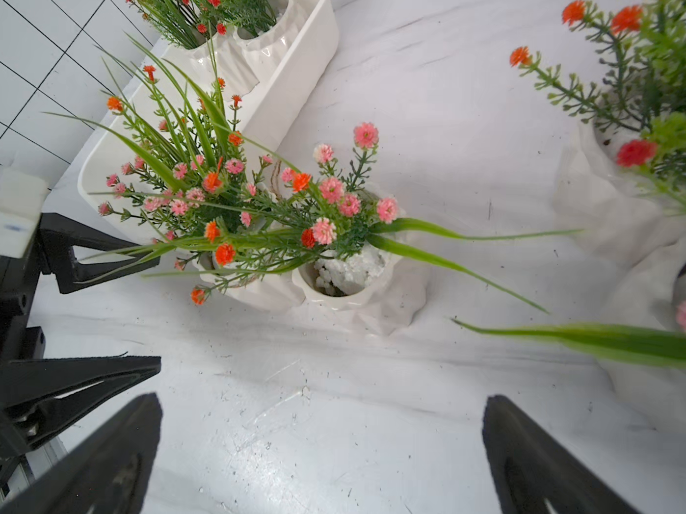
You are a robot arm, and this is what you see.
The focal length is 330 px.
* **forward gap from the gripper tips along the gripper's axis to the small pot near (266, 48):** 14 in
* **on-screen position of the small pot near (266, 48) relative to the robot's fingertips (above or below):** Above
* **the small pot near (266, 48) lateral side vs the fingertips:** Left
